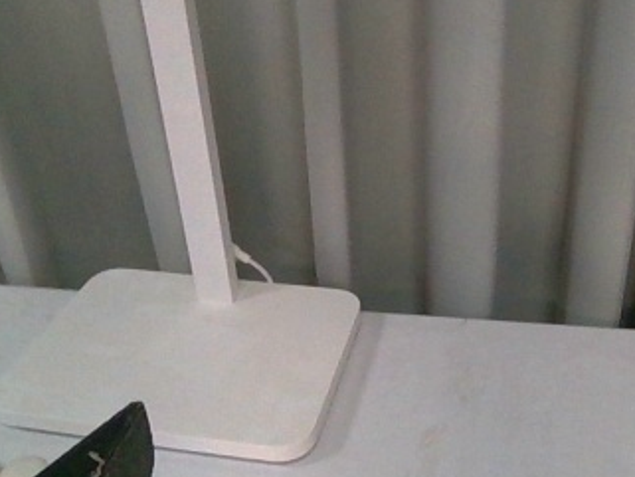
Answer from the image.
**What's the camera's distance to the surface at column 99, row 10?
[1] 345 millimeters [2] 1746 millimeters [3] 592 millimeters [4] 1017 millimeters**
[3] 592 millimeters

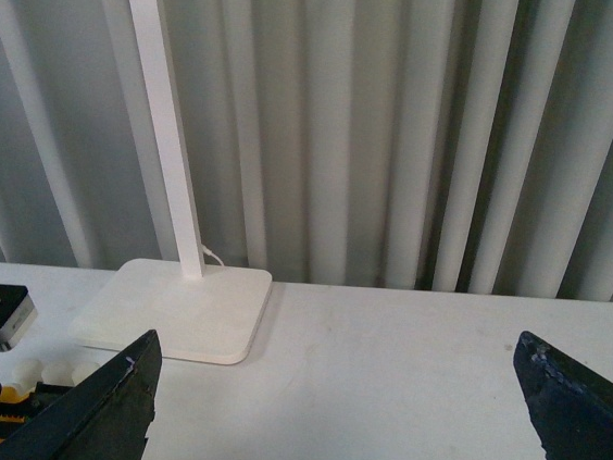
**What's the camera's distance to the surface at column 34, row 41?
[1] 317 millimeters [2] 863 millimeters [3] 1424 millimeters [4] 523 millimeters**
[4] 523 millimeters

